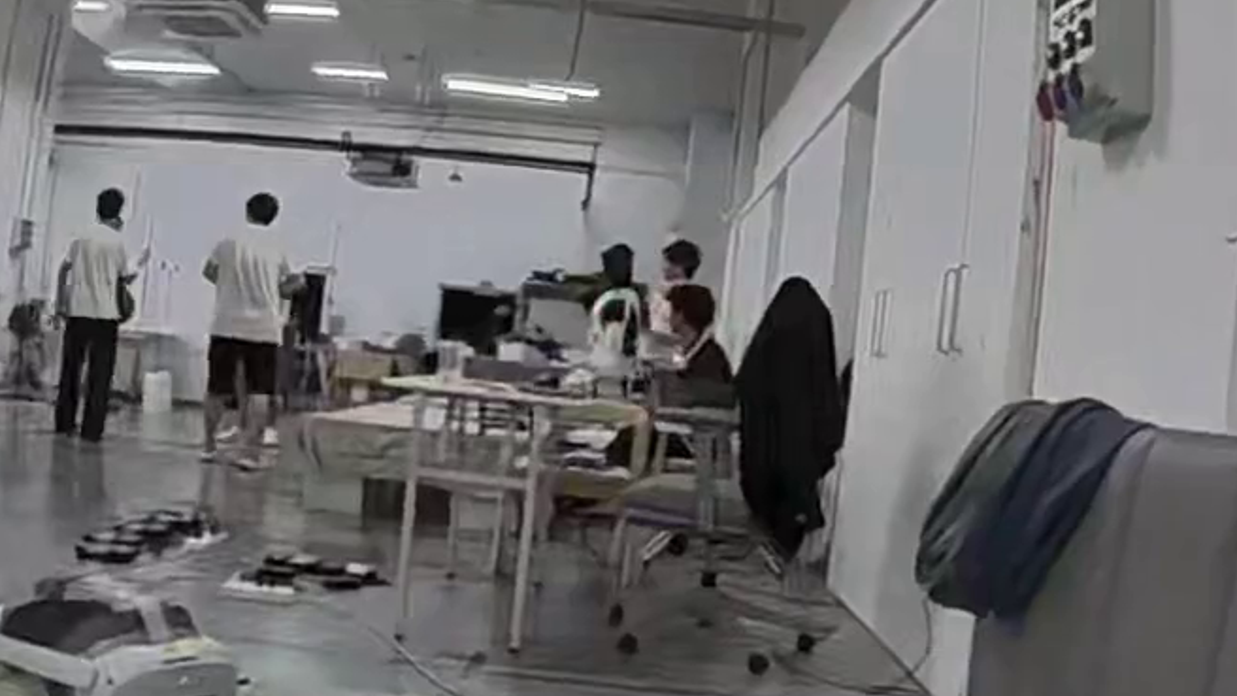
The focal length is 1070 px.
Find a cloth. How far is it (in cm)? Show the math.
Position in the image: (1038, 461)
Edge pixels: (946, 607), (1078, 400)
Size in the image = sqrt((1078 - 946)^2 + (607 - 400)^2) = 246 px
True size: about 23.7 cm
Distance = focal length * true size / size in the image = 1070 * 23.7 / 246 = 103.1 cm
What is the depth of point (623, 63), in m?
6.396
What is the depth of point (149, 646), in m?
0.918
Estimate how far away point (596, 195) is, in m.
6.347
